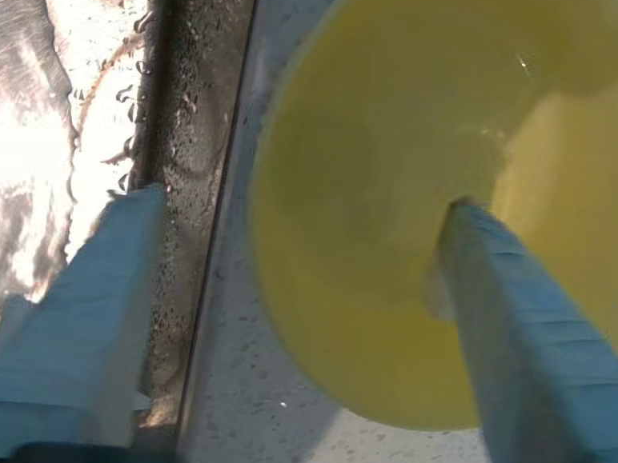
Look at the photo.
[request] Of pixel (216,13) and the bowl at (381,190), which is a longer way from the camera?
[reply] pixel (216,13)
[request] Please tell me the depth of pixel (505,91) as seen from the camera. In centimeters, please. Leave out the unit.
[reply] 17.0
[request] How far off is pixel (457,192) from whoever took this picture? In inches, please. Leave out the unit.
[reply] 7.1
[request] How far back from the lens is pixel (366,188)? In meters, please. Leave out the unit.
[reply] 0.172
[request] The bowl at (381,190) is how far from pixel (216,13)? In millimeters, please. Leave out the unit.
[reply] 219
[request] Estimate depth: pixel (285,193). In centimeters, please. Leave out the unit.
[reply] 16.3
